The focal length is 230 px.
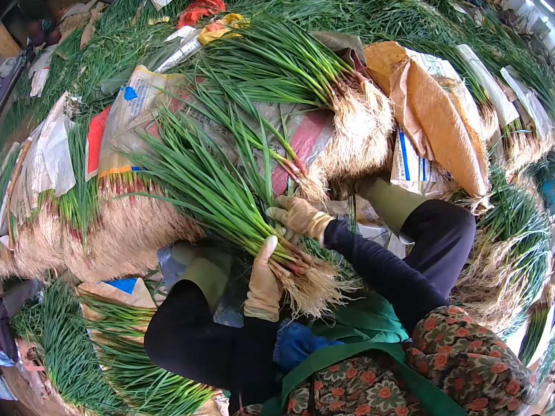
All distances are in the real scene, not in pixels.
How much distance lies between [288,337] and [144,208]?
1.485 ft

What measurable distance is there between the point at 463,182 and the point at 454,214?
0.917 ft

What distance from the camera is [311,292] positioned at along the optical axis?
1.242ft

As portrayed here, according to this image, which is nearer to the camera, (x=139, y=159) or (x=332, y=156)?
(x=139, y=159)

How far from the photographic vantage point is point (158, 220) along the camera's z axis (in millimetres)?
536

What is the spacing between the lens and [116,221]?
48.1 cm

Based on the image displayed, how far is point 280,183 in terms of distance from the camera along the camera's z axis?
1.858 feet

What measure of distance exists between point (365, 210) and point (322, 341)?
583 millimetres

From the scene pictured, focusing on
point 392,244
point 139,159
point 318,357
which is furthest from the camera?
point 392,244

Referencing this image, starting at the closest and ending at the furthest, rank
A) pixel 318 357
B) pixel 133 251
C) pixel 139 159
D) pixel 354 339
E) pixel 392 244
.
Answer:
pixel 318 357 → pixel 354 339 → pixel 139 159 → pixel 133 251 → pixel 392 244

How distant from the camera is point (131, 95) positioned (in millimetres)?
535

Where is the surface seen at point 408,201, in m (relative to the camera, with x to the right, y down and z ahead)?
(0.351, -0.017, 0.529)

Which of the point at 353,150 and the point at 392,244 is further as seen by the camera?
the point at 392,244

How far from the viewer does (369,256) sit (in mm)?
347

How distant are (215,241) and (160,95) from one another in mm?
500

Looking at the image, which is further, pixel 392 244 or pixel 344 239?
pixel 392 244

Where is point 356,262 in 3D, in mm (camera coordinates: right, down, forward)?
(136, 95, 364)

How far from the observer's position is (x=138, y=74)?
1.888 ft

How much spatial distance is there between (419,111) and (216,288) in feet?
2.43

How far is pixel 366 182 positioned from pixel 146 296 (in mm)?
901

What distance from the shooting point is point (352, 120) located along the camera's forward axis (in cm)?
48.9

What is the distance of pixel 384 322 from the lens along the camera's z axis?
36.2 cm

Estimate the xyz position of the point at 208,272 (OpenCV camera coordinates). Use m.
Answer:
(-0.156, 0.145, 0.475)
